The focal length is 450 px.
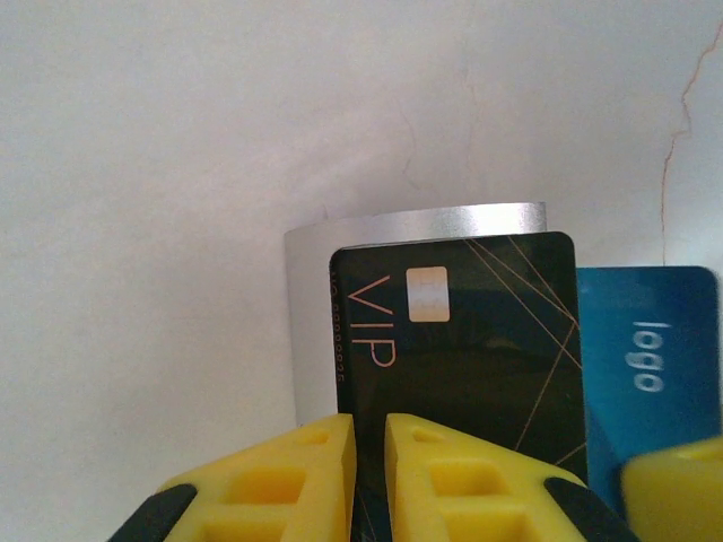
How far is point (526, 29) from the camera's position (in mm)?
138

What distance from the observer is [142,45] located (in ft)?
0.34

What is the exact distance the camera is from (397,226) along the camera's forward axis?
8.8cm

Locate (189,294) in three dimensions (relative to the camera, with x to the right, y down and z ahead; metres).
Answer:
(-0.041, 0.006, 0.106)

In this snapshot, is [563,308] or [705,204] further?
[705,204]

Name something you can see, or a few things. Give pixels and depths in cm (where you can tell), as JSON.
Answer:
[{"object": "blue card", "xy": [650, 361]}, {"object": "black VIP card", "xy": [475, 340], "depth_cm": 8.3}]

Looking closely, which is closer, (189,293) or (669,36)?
(189,293)

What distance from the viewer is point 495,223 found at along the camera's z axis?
0.08 m

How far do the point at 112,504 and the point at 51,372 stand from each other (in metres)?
0.03

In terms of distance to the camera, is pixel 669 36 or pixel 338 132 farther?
pixel 669 36

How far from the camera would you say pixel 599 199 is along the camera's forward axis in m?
0.15

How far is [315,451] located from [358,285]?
0.105ft

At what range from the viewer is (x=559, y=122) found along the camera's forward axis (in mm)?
141

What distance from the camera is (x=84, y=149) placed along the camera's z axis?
0.10 metres

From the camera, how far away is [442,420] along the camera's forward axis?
0.09 metres

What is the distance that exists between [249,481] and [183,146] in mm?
77

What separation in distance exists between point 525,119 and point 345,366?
0.320 feet

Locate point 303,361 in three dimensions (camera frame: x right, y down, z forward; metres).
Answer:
(-0.014, 0.022, 0.108)
